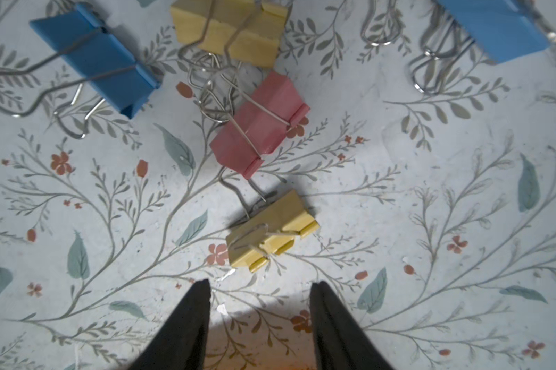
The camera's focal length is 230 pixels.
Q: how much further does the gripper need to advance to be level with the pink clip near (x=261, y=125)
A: 2.1 in more.
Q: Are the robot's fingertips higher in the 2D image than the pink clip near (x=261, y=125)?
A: No.
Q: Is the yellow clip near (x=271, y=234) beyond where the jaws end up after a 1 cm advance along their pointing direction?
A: yes
